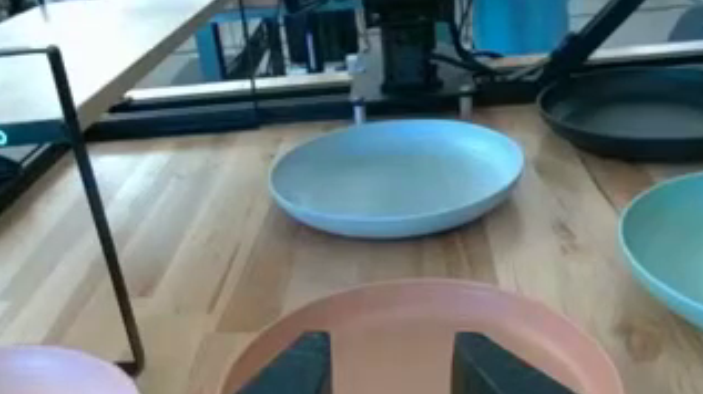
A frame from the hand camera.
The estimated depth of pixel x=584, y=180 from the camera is 57 centimeters.
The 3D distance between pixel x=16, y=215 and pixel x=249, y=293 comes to 28 centimeters.
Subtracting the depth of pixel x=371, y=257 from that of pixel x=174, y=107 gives 34 centimeters.
